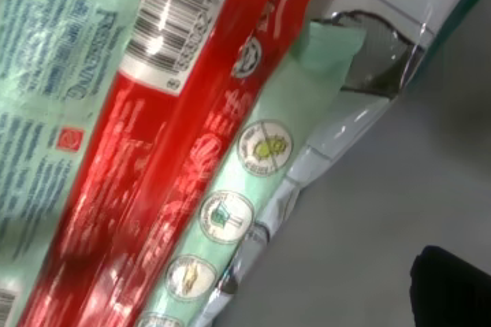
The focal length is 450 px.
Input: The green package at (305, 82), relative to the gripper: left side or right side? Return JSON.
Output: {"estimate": "right"}
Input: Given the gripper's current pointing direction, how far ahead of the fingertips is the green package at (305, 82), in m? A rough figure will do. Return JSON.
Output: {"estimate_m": 0.02}
